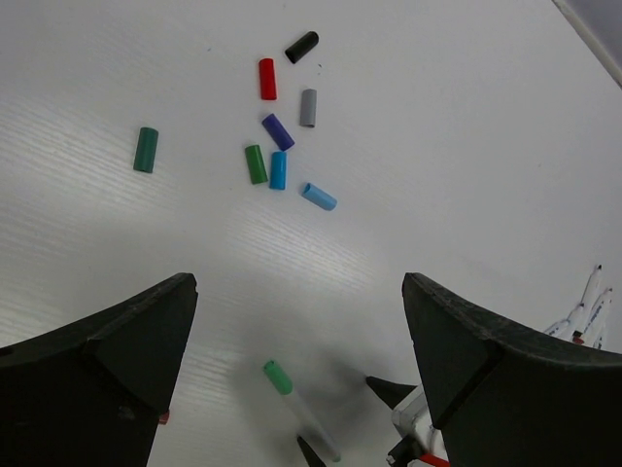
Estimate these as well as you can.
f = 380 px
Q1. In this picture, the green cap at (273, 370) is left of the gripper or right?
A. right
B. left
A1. B

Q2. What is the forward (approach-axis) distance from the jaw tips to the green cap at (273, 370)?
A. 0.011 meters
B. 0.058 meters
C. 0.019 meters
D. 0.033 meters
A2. D

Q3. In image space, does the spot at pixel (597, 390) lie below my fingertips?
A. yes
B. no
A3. A

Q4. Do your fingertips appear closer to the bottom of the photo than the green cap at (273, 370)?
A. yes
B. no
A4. B

